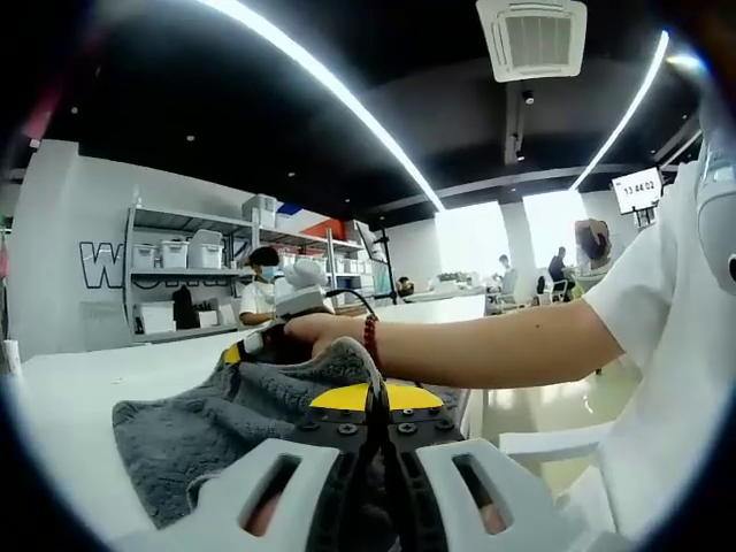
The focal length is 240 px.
extra camera distance the point at (191, 207) compared to the point at (458, 307) ... 120.1 cm
farther item, the point at (269, 347) vs the point at (296, 77) ... the point at (296, 77)
spatial distance the point at (522, 381) to the point at (269, 347) ... 29.2 cm
